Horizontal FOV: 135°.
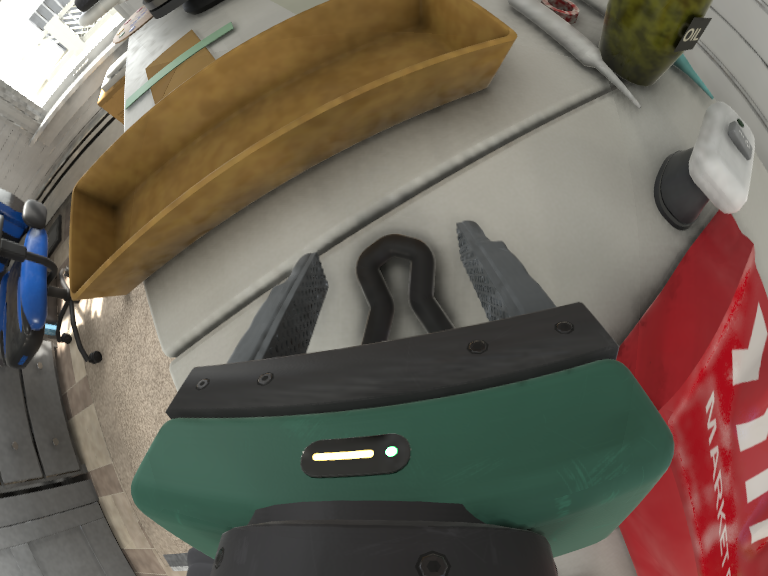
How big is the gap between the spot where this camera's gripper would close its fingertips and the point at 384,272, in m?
0.035

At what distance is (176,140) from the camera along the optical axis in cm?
25.6

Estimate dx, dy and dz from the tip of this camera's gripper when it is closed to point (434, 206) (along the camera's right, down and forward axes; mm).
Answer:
(32, -39, 37)

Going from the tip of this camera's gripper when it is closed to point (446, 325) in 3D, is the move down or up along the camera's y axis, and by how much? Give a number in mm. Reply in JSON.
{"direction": "down", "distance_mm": 41}

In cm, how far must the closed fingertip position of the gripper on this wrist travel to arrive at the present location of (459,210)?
7.0

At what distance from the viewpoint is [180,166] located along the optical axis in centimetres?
26.6

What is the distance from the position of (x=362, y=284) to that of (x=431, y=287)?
0.043m

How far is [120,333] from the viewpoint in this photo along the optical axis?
1123mm

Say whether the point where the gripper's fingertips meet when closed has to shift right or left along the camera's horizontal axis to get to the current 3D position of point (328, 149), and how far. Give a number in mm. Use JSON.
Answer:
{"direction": "left", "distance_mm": 45}

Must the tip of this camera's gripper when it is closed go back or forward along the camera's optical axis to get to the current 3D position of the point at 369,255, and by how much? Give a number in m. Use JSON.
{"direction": "forward", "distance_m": 0.021}

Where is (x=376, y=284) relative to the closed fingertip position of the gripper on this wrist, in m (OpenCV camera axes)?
(-0.008, 0.016, 0.017)

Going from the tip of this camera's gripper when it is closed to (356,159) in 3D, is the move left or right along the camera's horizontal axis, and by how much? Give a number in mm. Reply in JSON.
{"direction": "left", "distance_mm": 25}

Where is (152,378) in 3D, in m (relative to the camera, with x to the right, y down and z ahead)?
(-0.936, 0.366, 1.053)

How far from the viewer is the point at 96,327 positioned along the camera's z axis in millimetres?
1163

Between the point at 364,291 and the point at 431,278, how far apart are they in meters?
0.043

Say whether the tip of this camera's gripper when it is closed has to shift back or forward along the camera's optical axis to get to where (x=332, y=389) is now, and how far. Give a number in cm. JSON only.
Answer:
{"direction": "back", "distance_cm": 11.8}

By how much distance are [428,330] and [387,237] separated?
6.4 centimetres

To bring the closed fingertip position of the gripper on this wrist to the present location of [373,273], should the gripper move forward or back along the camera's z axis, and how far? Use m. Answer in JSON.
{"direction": "forward", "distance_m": 0.020}

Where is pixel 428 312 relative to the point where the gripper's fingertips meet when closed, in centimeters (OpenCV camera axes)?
(2.3, 3.3, 0.8)

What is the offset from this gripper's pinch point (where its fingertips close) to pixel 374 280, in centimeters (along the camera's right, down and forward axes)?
(-0.9, 1.4, 1.8)
